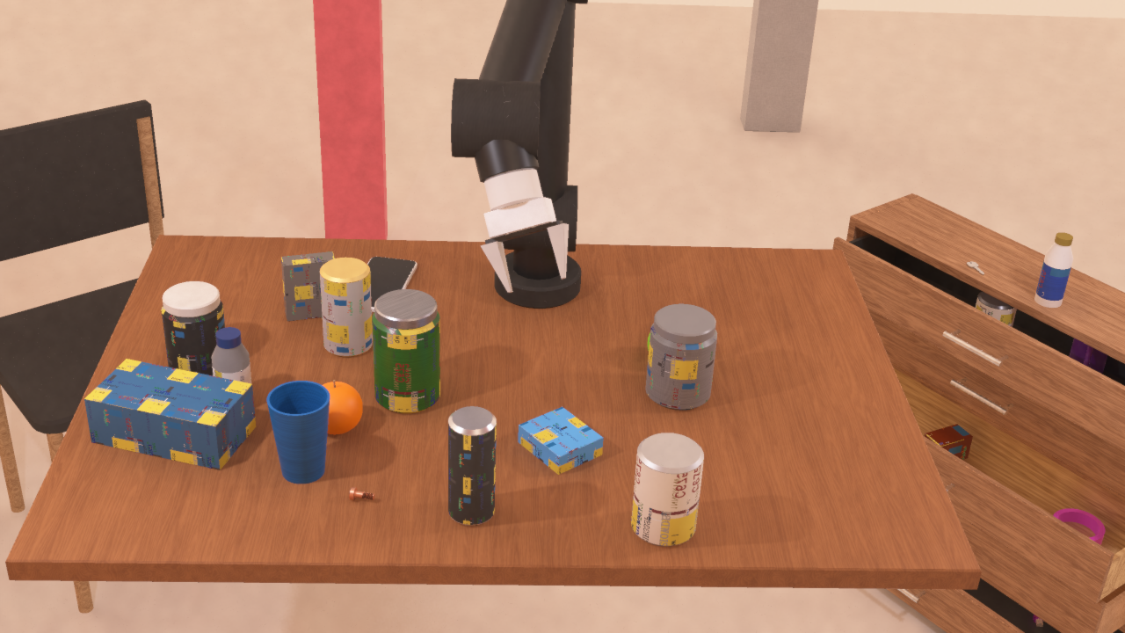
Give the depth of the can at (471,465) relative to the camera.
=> Roughly 1.5 meters.
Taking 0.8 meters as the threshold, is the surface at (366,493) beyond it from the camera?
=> Yes.
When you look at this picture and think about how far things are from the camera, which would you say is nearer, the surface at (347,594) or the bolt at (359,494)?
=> The bolt at (359,494).
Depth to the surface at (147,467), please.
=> Roughly 1.6 meters.
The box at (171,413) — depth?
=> Roughly 1.6 meters.
